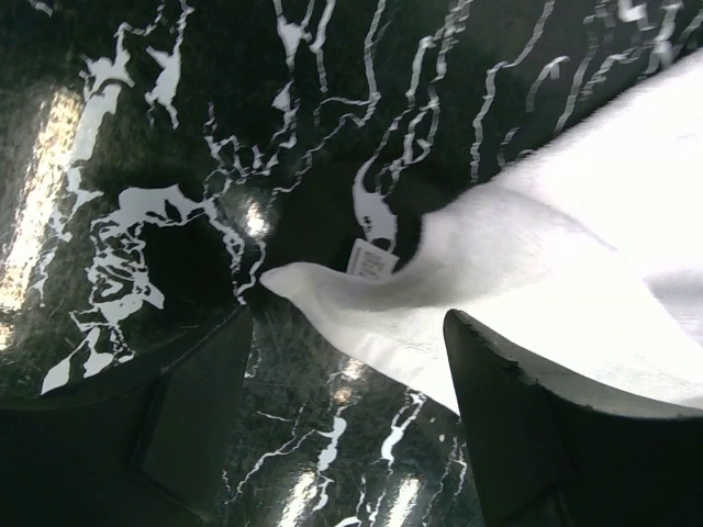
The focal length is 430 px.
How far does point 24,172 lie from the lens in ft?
0.405

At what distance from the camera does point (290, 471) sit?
193 mm

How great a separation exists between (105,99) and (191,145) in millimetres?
27

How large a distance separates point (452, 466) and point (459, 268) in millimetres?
119

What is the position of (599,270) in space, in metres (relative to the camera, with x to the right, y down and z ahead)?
(0.125, 0.002, 0.217)

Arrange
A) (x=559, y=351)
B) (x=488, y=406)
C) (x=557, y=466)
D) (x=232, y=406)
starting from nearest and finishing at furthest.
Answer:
(x=557, y=466) < (x=488, y=406) < (x=232, y=406) < (x=559, y=351)

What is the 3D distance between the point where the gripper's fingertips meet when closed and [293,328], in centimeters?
3.2

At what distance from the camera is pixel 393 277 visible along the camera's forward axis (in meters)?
0.183

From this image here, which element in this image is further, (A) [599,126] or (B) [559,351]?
(B) [559,351]

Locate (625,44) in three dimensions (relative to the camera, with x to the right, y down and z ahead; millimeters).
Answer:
(126, -103, 195)

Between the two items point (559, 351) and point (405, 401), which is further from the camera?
point (559, 351)

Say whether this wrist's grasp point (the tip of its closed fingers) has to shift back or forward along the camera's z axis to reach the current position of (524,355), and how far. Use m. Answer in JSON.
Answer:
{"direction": "back", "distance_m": 0.047}

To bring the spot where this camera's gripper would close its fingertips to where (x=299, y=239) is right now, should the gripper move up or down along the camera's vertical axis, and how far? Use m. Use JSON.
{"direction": "up", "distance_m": 0.030}

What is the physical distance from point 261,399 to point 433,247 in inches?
3.77

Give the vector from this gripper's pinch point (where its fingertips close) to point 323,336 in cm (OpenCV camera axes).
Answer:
(-1.0, 0.9, 3.0)

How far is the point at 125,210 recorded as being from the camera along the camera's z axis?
0.137 metres

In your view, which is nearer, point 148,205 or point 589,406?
point 589,406

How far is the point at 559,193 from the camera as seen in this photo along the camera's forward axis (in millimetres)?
197

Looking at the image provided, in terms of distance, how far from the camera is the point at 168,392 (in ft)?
0.277

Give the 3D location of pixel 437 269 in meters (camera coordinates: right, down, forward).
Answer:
(0.037, 0.001, 0.186)

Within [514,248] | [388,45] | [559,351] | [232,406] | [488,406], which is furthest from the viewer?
[559,351]

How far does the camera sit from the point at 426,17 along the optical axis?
0.511 ft

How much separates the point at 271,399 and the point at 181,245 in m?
0.074

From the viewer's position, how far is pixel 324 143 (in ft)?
0.509

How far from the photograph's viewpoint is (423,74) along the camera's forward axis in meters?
0.162

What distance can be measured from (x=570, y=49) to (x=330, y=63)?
11.2cm
